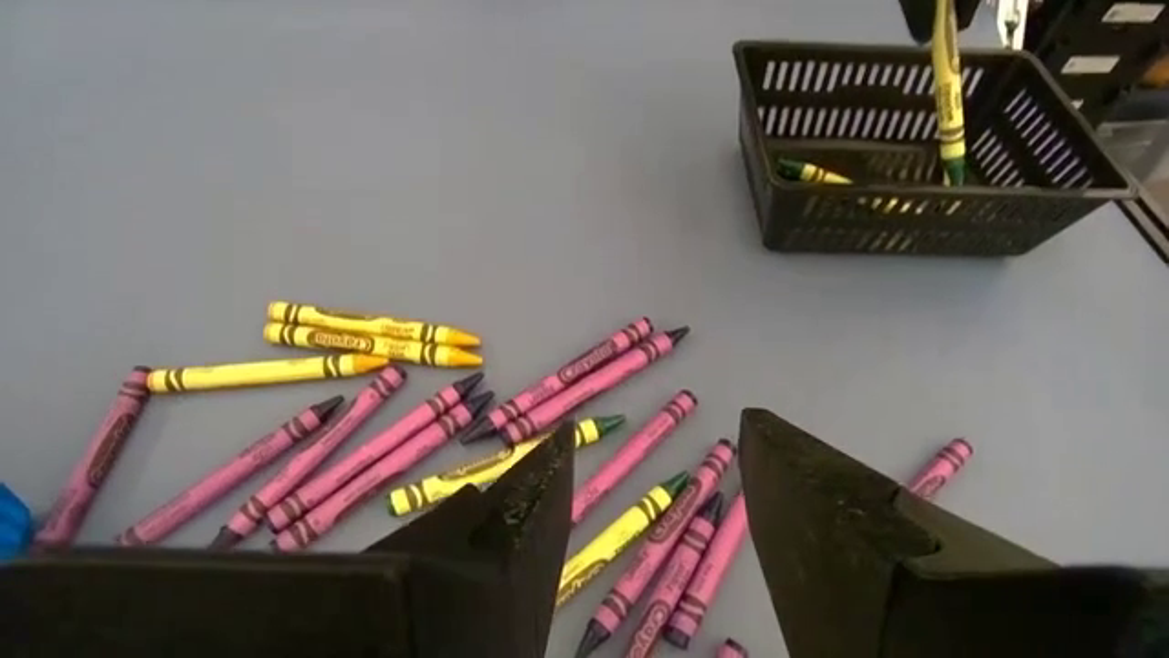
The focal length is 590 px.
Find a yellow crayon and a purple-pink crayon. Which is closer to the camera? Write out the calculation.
Yellow crayon: at (294, 313), depth ≈ 25.1 cm
Purple-pink crayon: at (75, 499), depth ≈ 20.4 cm
Depths: 20.4 < 25.1
Closer to the camera: purple-pink crayon
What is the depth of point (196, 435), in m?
0.225
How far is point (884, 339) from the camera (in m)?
0.260
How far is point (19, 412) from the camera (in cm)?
22.8
